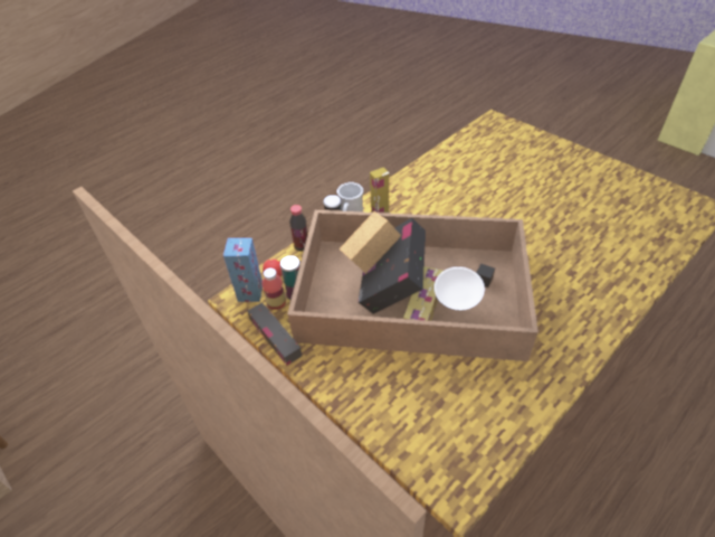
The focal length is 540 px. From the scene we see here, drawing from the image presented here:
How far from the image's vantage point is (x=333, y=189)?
2.85 m

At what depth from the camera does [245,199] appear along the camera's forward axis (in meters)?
2.83

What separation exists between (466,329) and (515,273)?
1.094ft

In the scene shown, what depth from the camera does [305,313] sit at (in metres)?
1.33

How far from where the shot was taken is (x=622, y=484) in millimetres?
1748

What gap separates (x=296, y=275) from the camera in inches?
57.02

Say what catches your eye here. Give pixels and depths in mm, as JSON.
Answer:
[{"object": "can", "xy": [289, 274], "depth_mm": 1437}, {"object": "bottle", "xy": [298, 228], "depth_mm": 1591}, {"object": "box", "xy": [275, 333], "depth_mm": 1394}]

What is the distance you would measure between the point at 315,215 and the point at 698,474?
58.25 inches

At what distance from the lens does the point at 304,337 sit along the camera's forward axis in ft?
4.59

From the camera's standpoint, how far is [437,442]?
1.22 meters

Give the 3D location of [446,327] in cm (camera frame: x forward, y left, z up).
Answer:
(129.7, -21.3, -14.1)

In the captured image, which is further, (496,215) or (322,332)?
(496,215)

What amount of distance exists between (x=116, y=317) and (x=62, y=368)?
296 millimetres

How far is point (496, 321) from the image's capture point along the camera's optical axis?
1443 mm

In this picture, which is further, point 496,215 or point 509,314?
point 496,215

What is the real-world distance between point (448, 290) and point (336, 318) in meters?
0.33

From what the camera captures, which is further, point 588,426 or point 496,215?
point 588,426

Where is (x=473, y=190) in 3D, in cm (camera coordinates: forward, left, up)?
(183.0, -39.0, 26.2)
